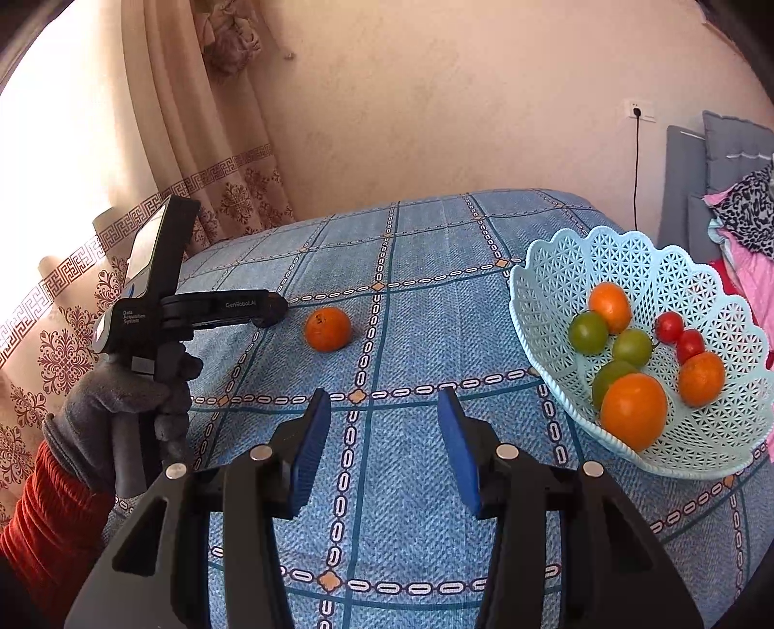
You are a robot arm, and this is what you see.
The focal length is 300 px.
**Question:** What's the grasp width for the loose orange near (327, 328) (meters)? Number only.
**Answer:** 0.041

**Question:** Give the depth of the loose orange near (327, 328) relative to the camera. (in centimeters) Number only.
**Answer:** 23.4

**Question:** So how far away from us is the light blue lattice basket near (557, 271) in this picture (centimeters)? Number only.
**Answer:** 19.9

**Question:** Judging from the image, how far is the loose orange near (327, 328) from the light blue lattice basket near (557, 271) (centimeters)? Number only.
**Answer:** 18.7

